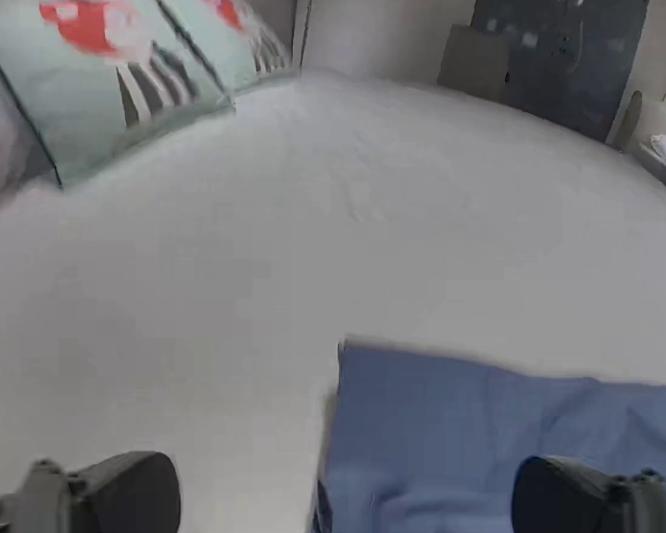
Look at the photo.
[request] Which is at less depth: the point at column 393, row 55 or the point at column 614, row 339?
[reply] the point at column 614, row 339
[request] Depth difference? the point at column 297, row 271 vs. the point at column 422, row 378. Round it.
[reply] ~0.08 m
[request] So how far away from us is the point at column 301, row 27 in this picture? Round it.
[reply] ~2.35 m
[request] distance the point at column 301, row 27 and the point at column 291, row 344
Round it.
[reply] ~2.91 m
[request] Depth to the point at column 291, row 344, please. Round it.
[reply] ~0.23 m
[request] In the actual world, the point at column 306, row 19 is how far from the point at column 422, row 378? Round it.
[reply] ~2.94 m
